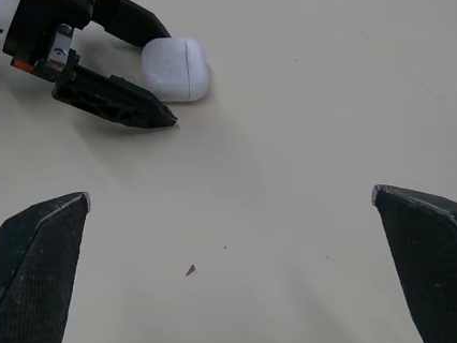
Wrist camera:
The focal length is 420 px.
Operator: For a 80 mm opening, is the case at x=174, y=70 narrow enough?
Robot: yes
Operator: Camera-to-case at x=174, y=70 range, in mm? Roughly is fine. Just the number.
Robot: 279
